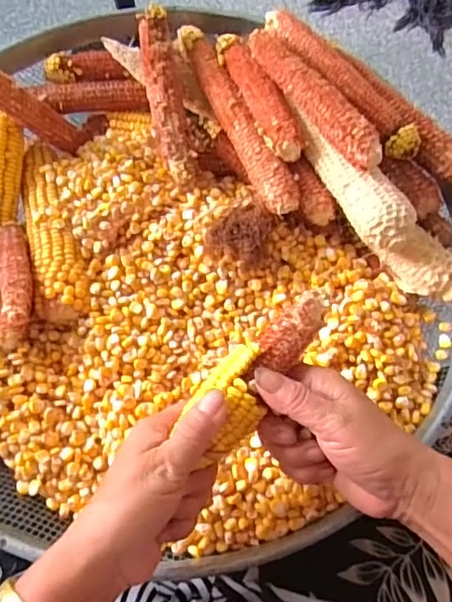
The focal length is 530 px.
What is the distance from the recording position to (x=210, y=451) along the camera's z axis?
319 millimetres

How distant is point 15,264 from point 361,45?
3.154 ft

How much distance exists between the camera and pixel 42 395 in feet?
1.390

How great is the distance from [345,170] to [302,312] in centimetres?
14.4

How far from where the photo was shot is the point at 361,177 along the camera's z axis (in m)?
0.418

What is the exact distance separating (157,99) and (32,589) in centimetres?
39.2

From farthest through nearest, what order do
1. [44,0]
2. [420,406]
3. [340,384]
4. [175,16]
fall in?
[44,0], [175,16], [420,406], [340,384]

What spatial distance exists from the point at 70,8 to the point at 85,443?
110.6 cm

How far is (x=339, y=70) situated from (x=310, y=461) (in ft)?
1.055

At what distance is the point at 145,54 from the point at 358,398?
1.179 feet

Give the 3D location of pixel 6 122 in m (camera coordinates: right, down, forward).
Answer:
(-0.203, -0.165, 0.482)

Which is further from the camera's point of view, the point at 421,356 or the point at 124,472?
the point at 421,356

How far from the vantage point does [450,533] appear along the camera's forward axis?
0.999 feet

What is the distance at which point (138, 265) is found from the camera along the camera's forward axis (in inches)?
18.30

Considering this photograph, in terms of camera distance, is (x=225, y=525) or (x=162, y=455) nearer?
(x=162, y=455)

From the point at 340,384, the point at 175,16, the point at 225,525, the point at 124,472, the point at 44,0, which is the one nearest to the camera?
the point at 124,472

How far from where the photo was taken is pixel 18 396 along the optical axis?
41.6 cm

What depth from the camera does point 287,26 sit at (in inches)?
18.74

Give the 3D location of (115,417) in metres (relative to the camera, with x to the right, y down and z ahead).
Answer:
(-0.087, 0.091, 0.416)

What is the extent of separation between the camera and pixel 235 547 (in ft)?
1.225

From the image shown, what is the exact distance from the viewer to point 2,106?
45.7 centimetres

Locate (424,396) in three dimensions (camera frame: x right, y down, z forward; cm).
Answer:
(15.2, 7.3, 41.7)

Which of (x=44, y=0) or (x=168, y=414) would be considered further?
(x=44, y=0)
